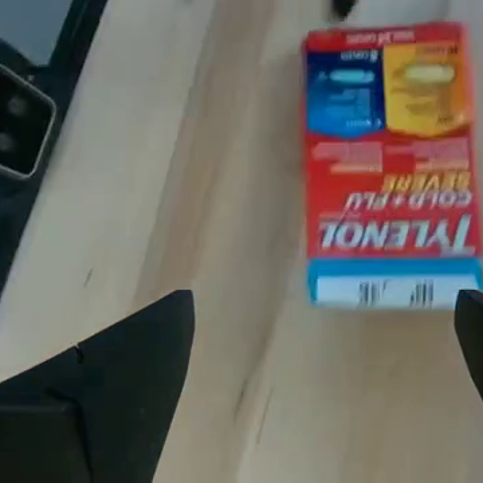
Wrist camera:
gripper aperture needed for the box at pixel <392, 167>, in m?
Roughly 0.070 metres
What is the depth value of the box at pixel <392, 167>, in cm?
Roughly 18.0 centimetres
